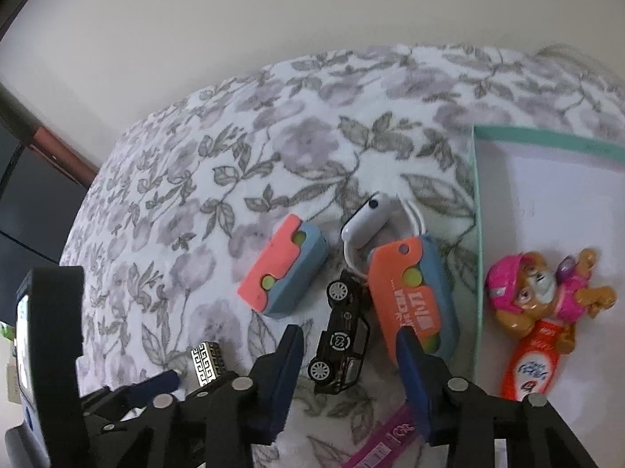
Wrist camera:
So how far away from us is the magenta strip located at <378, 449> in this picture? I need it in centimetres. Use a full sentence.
Relative to the camera, the magenta strip located at <378, 449> sits at a depth of 12.9 centimetres.
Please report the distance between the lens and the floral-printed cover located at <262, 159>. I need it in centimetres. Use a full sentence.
The floral-printed cover located at <262, 159> has a depth from the camera of 25.5 centimetres.
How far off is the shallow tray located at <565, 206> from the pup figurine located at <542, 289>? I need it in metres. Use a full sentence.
A string stretched from the pup figurine located at <542, 289> to the shallow tray located at <565, 206> would measure 0.090 metres.
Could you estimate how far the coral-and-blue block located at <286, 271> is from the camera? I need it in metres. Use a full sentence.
The coral-and-blue block located at <286, 271> lies at roughly 0.178 metres from the camera.
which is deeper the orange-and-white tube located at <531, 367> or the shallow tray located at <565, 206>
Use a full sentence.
Comparing how far the orange-and-white tube located at <531, 367> and the shallow tray located at <565, 206> are from the camera, the farther is the shallow tray.
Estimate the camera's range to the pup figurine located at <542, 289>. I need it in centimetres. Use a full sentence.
Relative to the camera, the pup figurine located at <542, 289> sits at a depth of 11.0 centimetres.
